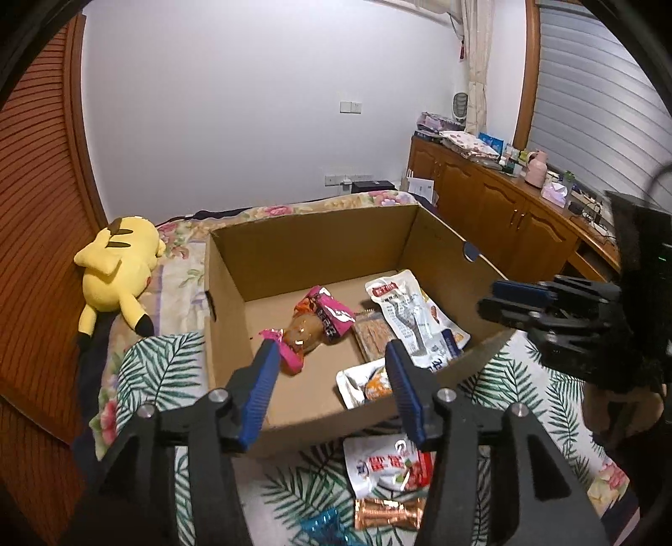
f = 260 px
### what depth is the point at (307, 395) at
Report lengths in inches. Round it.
About 11 inches.

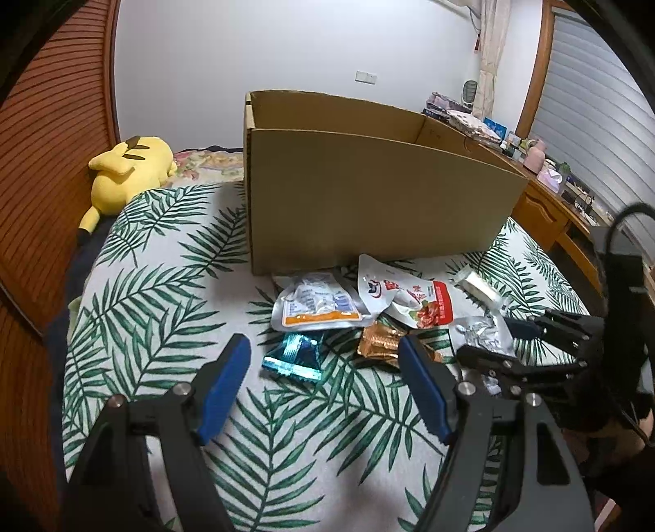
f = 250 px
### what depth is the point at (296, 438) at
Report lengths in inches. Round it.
About 5 inches.

